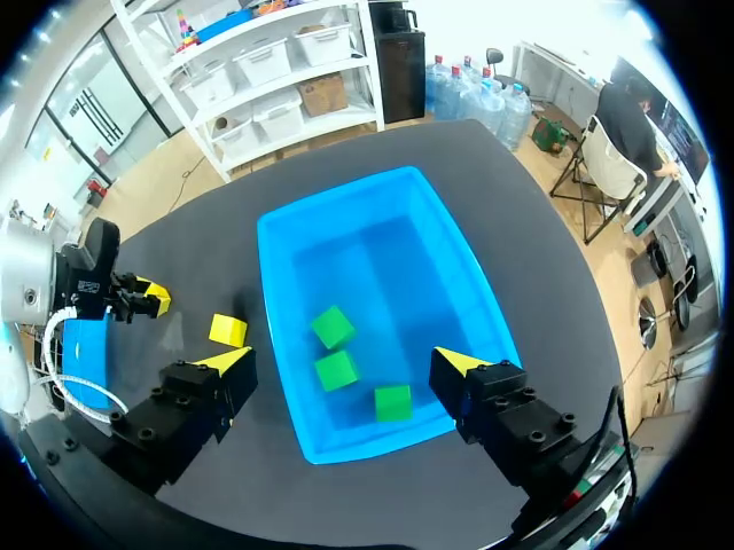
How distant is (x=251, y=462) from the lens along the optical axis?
0.190m

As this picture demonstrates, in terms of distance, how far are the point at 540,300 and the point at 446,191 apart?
184 millimetres

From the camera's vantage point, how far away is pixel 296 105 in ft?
3.730

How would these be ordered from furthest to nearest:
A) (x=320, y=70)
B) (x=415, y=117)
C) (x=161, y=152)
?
(x=161, y=152) → (x=415, y=117) → (x=320, y=70)

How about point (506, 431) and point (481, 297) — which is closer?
point (506, 431)

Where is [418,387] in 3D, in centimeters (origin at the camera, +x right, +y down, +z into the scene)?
(6.2, 11.4, 20.3)

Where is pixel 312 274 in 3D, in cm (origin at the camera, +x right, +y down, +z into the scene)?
(-4.5, 0.8, 26.8)

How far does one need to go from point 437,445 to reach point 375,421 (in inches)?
2.72

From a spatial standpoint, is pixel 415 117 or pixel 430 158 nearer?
pixel 430 158

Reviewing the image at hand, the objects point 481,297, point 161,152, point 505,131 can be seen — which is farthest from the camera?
point 161,152

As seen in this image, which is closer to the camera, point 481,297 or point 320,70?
point 481,297

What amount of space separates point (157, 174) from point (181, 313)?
2.792 metres

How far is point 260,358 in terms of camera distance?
0.242 metres

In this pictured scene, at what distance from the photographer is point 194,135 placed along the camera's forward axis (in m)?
1.070

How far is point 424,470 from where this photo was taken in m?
0.168

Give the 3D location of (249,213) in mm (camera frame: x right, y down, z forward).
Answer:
(-153, -80, 331)

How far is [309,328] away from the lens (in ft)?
0.796

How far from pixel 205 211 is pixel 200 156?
6.925ft

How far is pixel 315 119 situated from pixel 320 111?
0.214 ft

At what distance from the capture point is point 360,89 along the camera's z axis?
1413 mm

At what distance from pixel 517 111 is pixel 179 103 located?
1.897 meters

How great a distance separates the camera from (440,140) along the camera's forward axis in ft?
1.114

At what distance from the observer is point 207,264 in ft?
1.008
